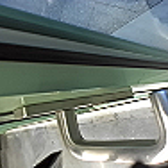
Check whether point (25,47) lies at a greater depth than point (116,27). Format: JSON -> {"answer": false}
Need the farther of point (11,36) and point (65,84) from the camera. Format: JSON -> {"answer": "point (65,84)"}
Depth estimate for point (67,70), please. Measure in centimeters. Format: JSON -> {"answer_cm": 13}
distance from camera to point (129,120) (centimeters)? Format: JSON -> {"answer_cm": 137}
From where this photo was taken, how far away is point (42,61) (centimeters)? Format: JSON -> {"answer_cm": 11}
Give me the direct distance from point (42,61) to point (116,27). Measure in centimeters. Format: JSON -> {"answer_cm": 8}
